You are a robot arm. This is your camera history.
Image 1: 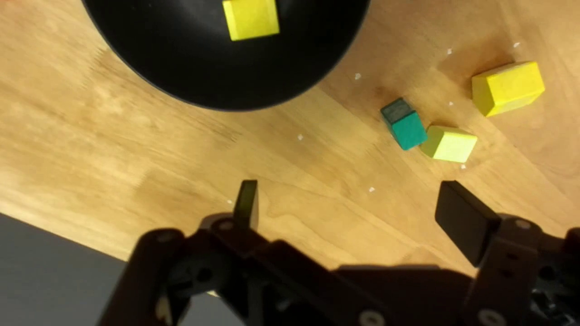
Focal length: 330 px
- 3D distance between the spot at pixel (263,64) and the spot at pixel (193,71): 5.5 cm
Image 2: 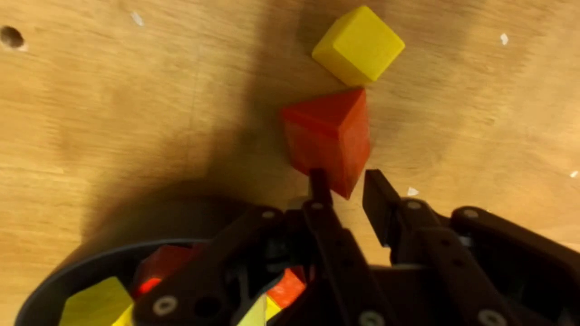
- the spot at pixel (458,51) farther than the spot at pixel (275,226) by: 5.9 cm
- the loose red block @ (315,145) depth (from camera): 16.0 cm
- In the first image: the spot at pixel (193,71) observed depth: 24.6 cm
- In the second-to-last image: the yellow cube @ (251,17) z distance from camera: 23.0 cm
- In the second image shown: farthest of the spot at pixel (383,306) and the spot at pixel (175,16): the spot at pixel (175,16)
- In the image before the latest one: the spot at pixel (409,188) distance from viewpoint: 36.9 cm
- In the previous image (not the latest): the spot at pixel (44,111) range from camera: 29.0 cm
